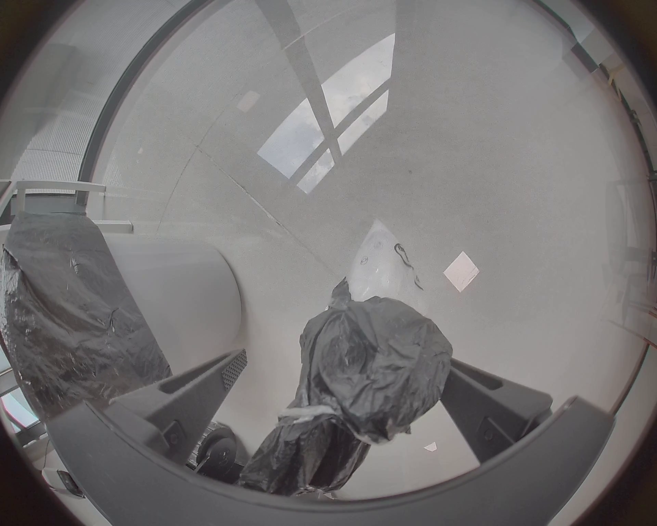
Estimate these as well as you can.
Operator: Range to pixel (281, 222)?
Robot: 19.4 centimetres.
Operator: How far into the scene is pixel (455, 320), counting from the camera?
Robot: 16.5 centimetres.
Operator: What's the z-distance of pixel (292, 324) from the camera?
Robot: 20.3 centimetres.
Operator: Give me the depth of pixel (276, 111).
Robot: 17.9 centimetres.
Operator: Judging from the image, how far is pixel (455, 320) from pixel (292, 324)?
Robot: 18.8 centimetres.
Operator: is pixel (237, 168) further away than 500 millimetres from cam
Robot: No.
